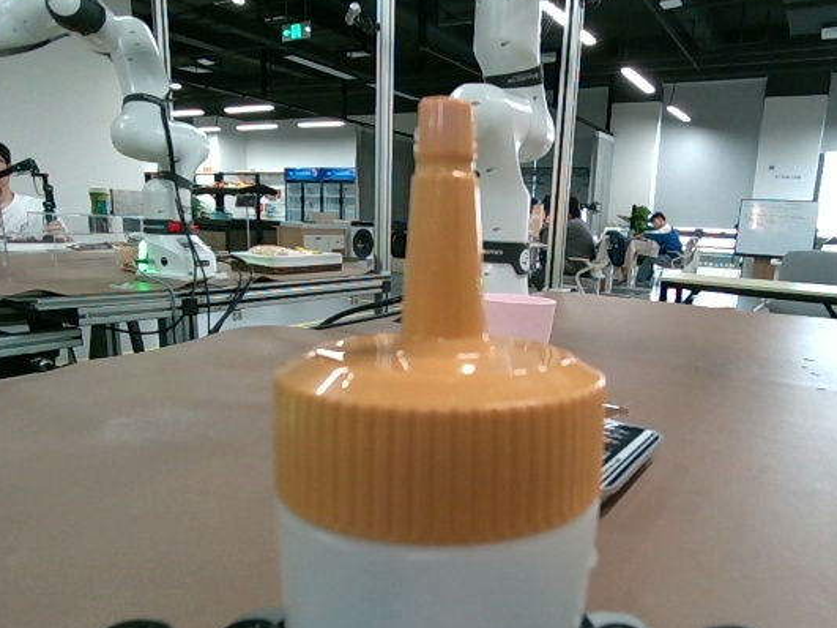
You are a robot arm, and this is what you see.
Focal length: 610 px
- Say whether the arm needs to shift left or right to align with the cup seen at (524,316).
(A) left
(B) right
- B
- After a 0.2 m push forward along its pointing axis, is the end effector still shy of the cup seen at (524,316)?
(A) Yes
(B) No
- A
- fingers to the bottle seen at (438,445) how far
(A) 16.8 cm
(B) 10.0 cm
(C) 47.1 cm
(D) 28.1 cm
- B
